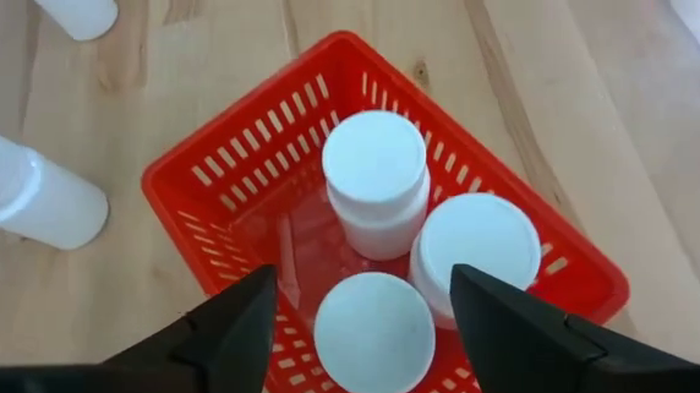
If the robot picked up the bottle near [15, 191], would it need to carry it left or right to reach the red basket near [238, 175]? Right
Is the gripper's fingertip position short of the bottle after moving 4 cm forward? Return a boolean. True
